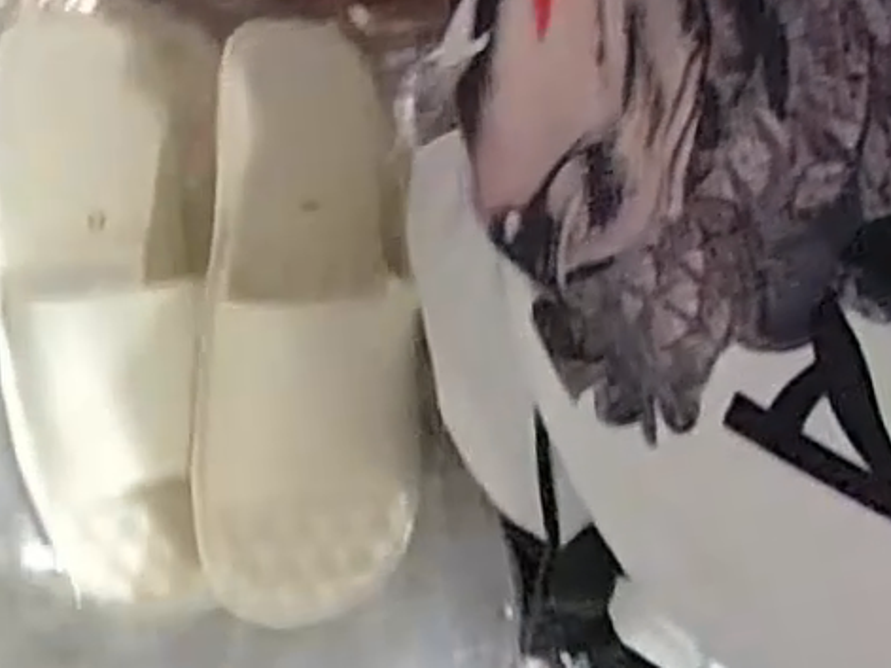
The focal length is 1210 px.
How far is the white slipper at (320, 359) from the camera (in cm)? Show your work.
Edges: (308, 21), (308, 624)
Real size across the line of sight ≈ 27.2 cm
Size in the image = 624 - 21 = 603 px
Distance = focal length × real size / size in the image = 1210 × 27.2 / 603 = 54.6 cm
